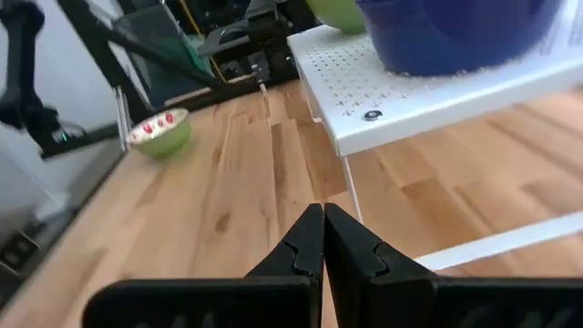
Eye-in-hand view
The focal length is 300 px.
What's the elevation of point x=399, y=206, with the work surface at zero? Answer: It's 0 millimeters up.
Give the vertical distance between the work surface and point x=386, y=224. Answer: Its height is 0 millimeters.
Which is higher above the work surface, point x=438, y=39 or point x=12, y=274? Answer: Point x=438, y=39 is higher.
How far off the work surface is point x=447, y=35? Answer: Its height is 164 millimeters.
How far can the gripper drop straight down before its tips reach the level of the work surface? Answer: The tips are 136 millimeters up.
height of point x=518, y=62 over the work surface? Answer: Its height is 138 millimeters.
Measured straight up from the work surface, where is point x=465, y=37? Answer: Its height is 161 millimeters.
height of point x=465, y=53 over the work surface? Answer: It's 152 millimeters up.
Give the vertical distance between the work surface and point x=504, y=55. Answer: It's 145 millimeters up.
